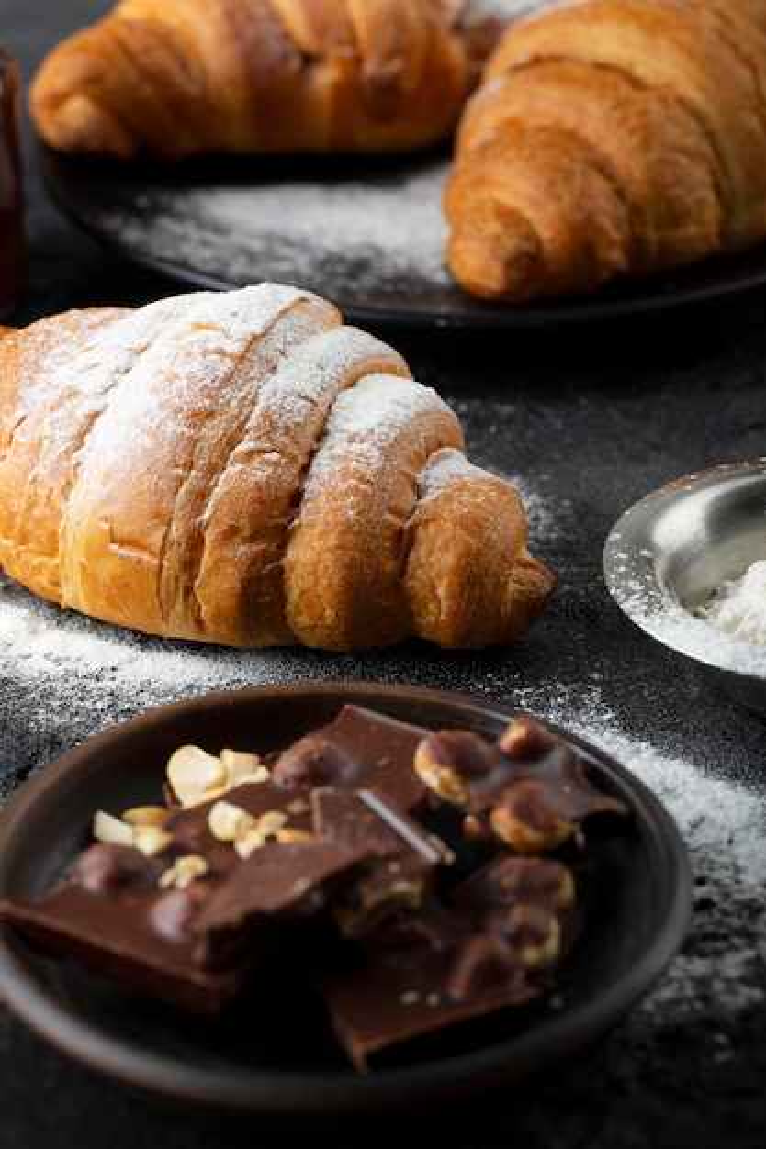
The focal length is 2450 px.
The actual length of the dark chocolate piece at [515, 782] is close to 0.045 metres.
Looking through the camera, the dark chocolate piece at [515, 782] is about 0.511 metres away.
